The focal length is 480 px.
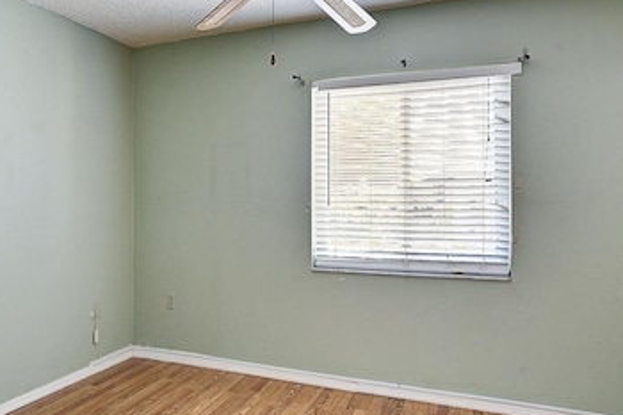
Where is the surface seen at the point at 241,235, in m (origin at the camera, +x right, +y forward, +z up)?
(-0.52, 3.43, -0.20)

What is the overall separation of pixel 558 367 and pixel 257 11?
8.98 feet

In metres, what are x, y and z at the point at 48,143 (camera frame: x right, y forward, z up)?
(-1.69, 2.94, 0.41)

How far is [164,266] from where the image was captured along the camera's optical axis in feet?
11.9

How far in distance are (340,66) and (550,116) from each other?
127cm

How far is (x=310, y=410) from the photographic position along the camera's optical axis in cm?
285

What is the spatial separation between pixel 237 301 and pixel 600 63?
8.70ft

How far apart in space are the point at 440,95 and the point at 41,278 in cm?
271

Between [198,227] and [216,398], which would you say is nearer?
[216,398]

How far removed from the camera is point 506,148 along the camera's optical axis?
9.34ft

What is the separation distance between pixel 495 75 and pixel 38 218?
2.89 meters

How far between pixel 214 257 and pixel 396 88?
5.69ft

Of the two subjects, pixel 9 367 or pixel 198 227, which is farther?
pixel 198 227

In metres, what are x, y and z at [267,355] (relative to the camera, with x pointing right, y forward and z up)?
(-0.32, 3.36, -1.02)

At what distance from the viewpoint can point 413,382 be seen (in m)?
3.05

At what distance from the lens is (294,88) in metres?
3.27

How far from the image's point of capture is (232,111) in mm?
3428

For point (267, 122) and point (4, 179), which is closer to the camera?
point (4, 179)

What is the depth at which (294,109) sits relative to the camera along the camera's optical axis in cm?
327

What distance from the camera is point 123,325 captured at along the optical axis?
3622mm

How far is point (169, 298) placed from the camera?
11.9ft
